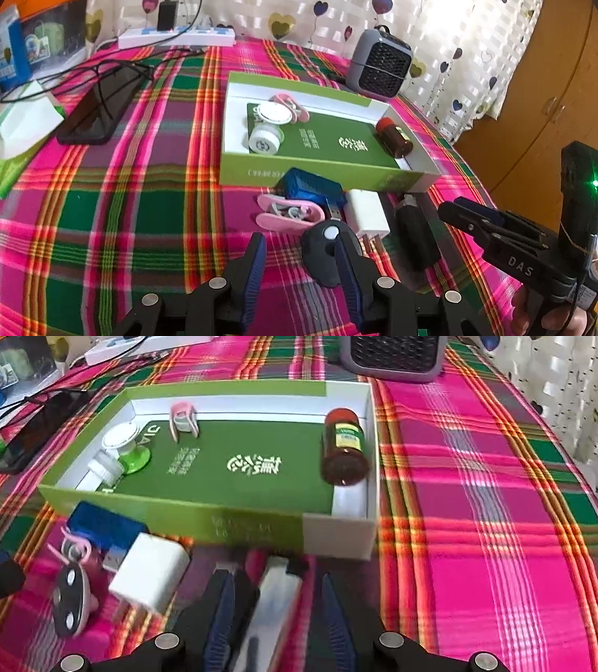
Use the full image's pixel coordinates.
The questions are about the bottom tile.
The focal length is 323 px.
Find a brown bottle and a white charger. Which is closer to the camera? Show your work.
Brown bottle: at (345, 448), depth: about 19.2 cm
White charger: at (150, 572), depth: about 16.0 cm
Comparison: 16.0 < 19.2
Closer to the camera: white charger
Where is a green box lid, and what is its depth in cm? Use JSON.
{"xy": [225, 527], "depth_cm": 17.5}
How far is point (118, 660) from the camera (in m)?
0.072
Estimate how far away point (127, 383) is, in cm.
38.7
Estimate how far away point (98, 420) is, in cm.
25.8
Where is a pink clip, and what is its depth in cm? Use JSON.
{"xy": [184, 417], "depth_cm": 26.9}
